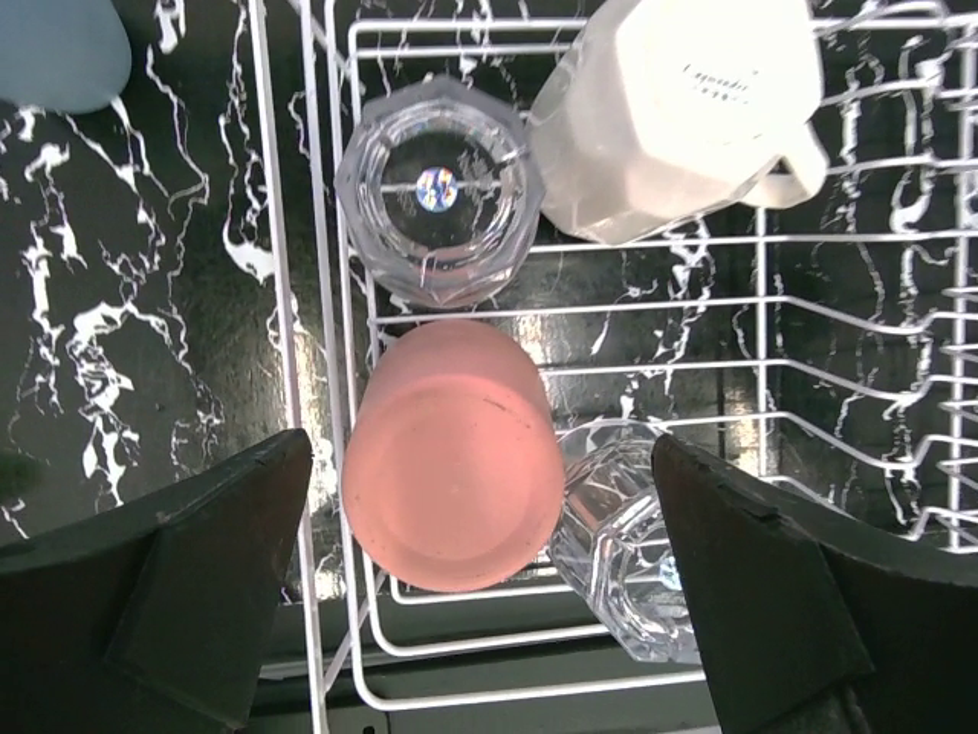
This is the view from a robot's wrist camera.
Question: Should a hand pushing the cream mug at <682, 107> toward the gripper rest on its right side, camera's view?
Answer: yes

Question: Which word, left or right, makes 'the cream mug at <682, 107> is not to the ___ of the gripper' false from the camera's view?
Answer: right

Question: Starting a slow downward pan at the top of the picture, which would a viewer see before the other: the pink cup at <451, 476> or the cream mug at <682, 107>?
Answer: the cream mug

